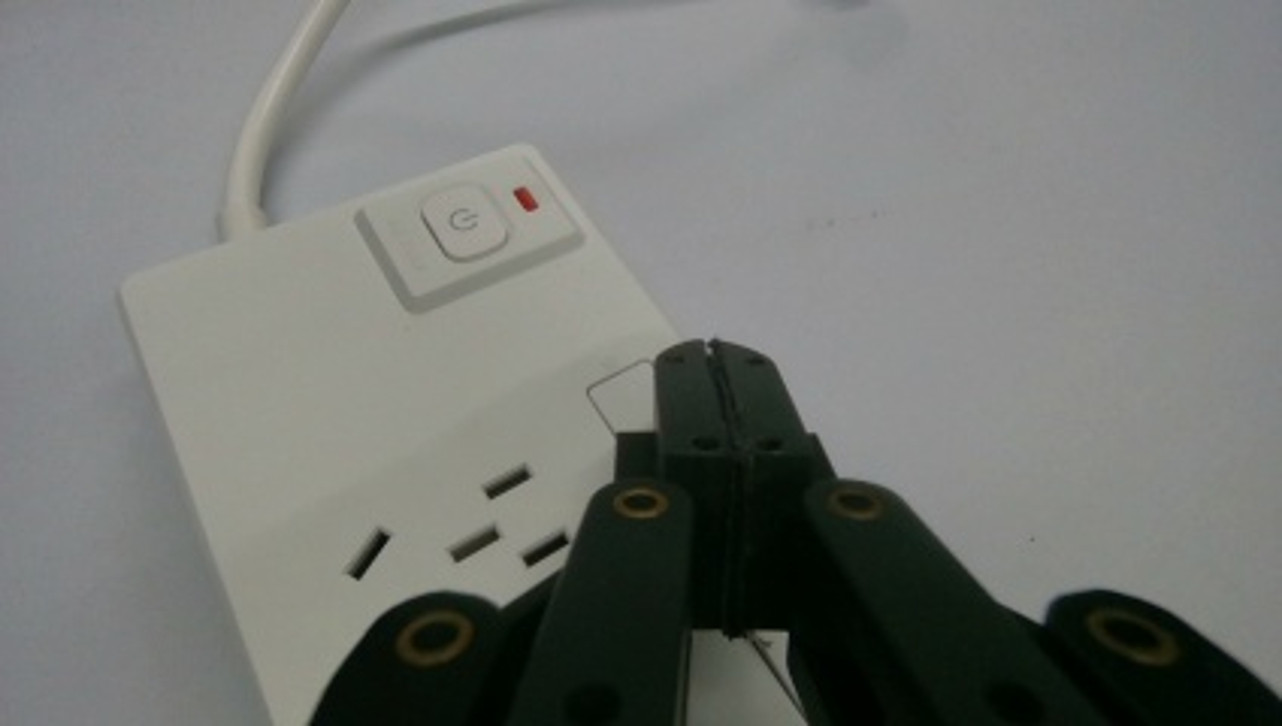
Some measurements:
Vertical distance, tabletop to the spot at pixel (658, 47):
0 millimeters
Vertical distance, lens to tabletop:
130 millimeters
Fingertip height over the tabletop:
30 millimeters
